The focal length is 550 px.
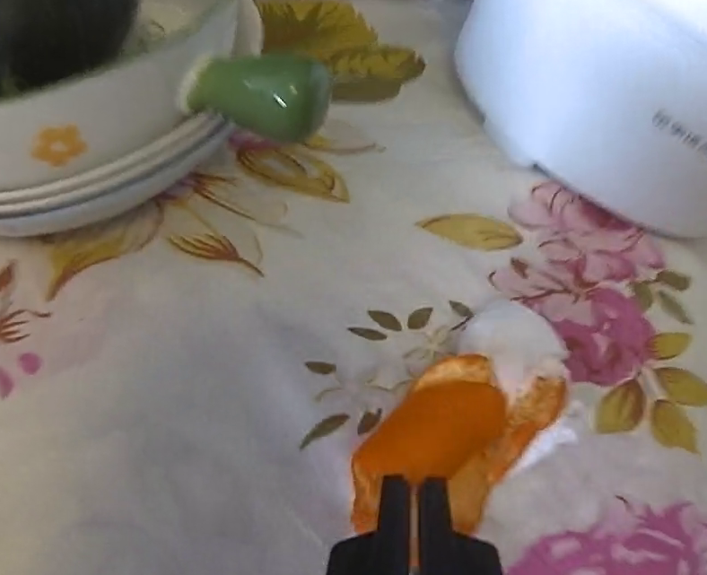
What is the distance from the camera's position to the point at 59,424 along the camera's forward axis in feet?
0.520

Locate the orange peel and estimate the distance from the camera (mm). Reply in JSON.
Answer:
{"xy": [438, 433], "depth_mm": 136}

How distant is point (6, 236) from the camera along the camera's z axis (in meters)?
0.193

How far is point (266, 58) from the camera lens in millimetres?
171

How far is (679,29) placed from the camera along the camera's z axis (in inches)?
7.48

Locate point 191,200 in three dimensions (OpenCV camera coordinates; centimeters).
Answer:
(-6.8, -3.7, 22.2)

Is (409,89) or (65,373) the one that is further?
(409,89)

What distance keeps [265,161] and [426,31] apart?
19.2 cm

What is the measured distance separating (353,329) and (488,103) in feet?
0.529

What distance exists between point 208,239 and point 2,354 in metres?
0.091

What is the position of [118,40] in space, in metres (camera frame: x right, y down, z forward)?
(-0.088, -0.093, 0.177)

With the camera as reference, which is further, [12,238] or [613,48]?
[613,48]

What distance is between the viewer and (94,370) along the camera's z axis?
172mm

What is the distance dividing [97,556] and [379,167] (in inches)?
7.98

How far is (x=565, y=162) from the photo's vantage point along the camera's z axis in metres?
0.266

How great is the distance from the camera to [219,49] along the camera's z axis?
18.0cm

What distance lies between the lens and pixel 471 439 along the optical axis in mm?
137
